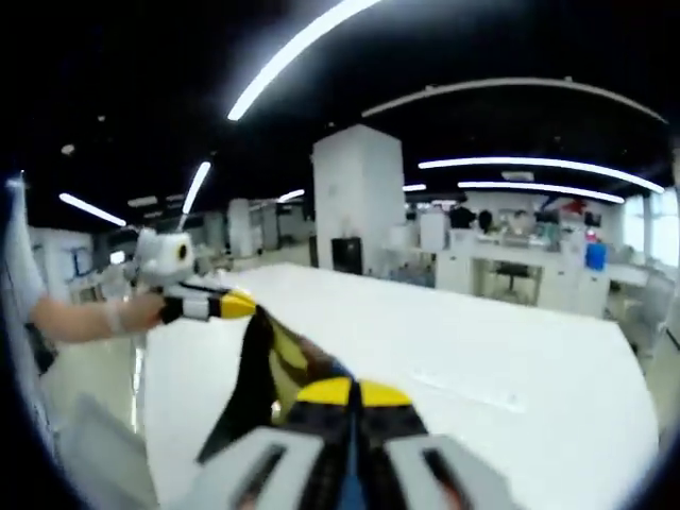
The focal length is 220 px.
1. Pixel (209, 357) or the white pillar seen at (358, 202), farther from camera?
The white pillar seen at (358, 202), it's more distant.
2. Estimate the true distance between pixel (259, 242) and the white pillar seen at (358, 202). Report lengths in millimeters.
Approximately 3559 mm.
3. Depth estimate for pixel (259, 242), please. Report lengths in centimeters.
Around 543.3 cm.
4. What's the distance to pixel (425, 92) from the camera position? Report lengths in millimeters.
1921 mm, roughly.
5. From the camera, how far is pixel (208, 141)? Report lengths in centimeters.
The camera is 264.1 cm from pixel (208, 141).
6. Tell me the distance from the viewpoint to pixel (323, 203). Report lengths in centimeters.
327.2 cm or so.
